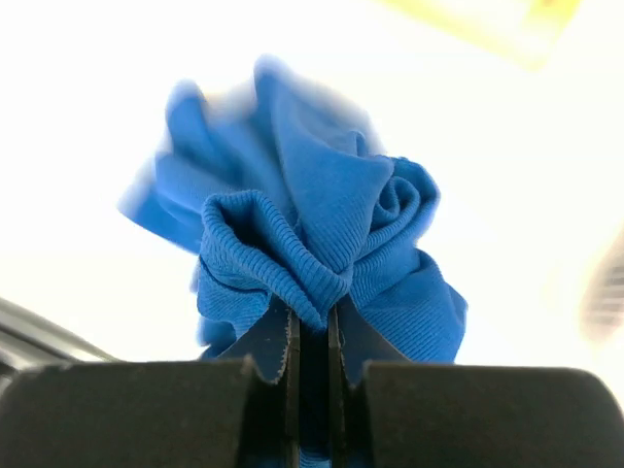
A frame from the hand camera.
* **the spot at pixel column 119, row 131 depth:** 33.3 centimetres.
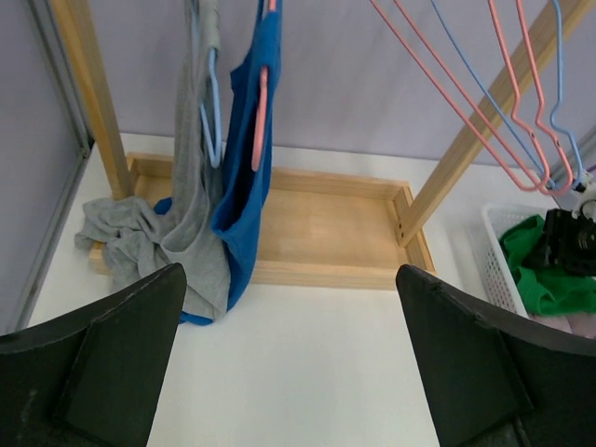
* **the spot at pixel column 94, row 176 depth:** 69.6 centimetres.
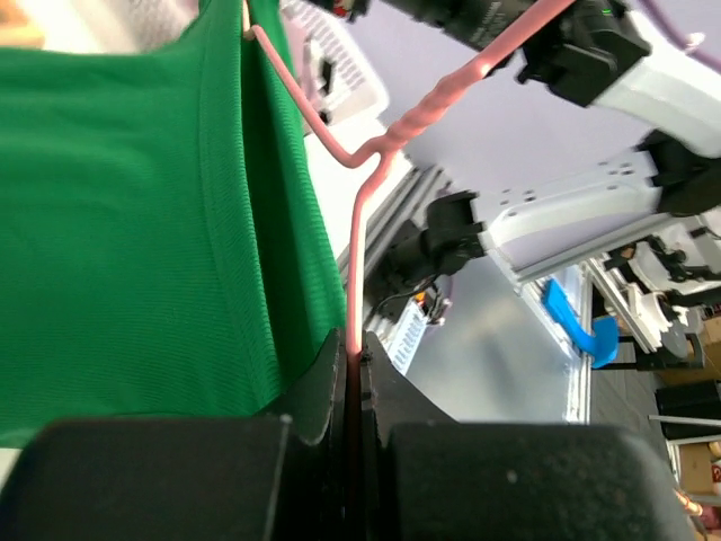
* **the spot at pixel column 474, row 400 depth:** 66.4 centimetres.
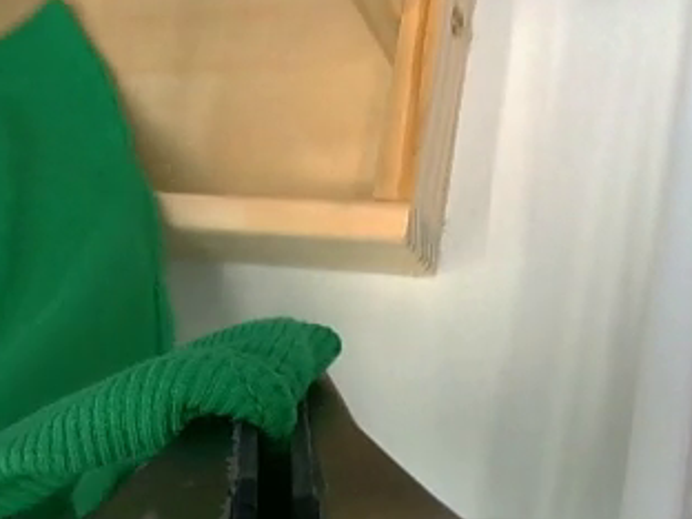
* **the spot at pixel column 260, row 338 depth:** 12.1 centimetres.
